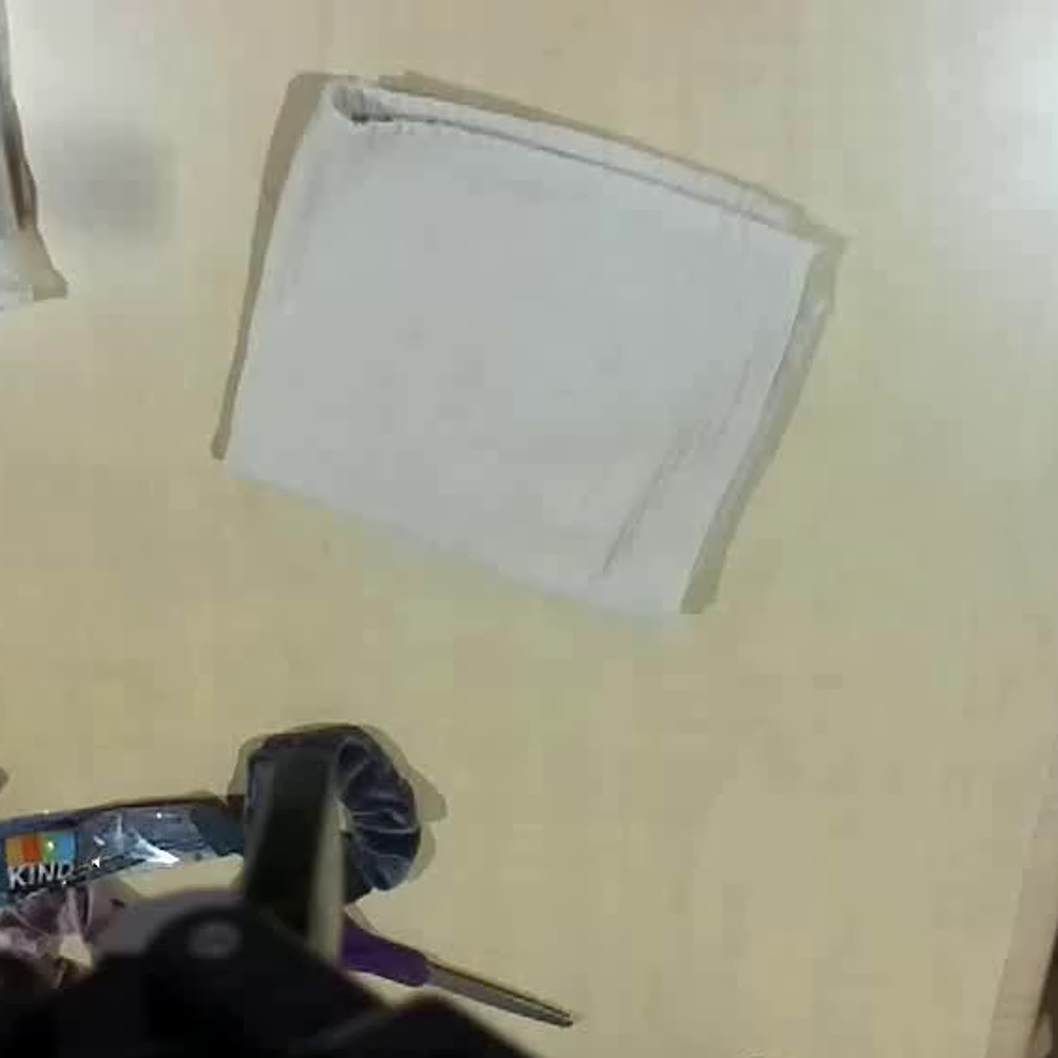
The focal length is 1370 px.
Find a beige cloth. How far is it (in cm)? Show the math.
Location: (540, 302)
Edges: (268, 248), (775, 435)
Size in pixels = sqrt((775 - 268)^2 + (435 - 248)^2) = 540 px
Physical size ≈ 23.4 cm
Depth = focal length * physical size / size in pixels = 1370 * 23.4 / 540 = 59.4 cm
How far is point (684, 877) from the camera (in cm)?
71.8
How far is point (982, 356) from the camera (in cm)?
58.3
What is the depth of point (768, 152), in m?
0.560
